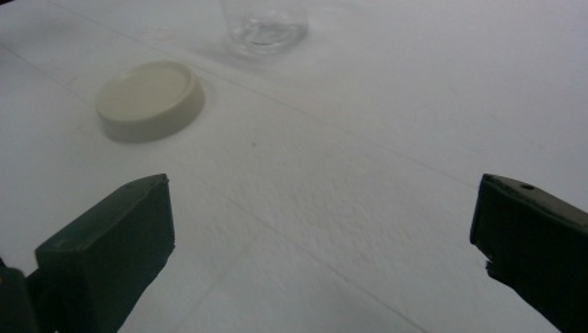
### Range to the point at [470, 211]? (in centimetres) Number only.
17.6

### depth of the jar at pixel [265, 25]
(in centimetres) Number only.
34.0

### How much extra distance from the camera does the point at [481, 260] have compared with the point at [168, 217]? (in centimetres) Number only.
7.6

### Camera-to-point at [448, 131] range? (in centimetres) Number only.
21.7

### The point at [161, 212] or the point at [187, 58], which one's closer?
point at [161, 212]

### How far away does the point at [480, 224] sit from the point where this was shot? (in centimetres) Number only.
8.4

